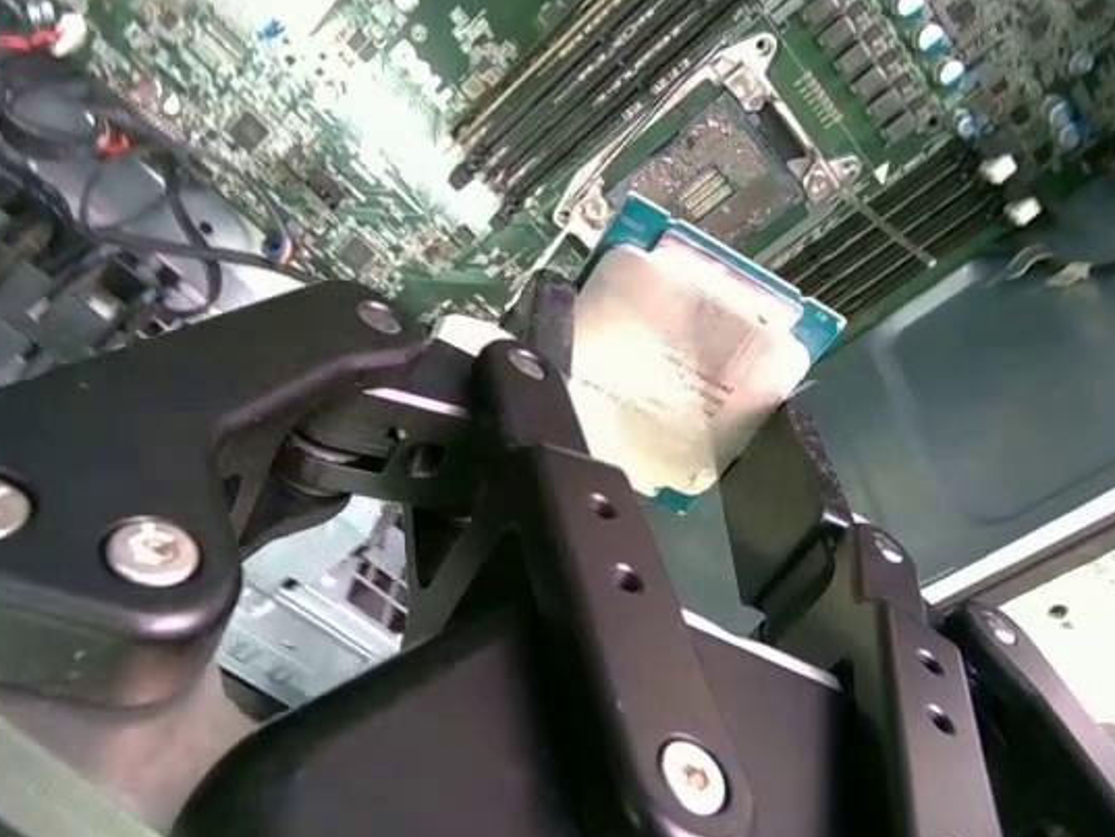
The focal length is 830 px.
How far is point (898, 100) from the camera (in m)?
0.292
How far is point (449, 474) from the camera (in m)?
0.111
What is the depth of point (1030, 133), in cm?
30.1
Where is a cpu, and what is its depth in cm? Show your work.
Position in the image: (692, 345)
Opposite edges: (575, 302), (765, 418)
Size in pixels = √((765 - 575)² + (418 - 302)²) = 223 px
Real size ≈ 4.3 cm
Distance from the camera = focal length × real size / size in pixels = 830 × 4.3 / 223 = 16.0 cm
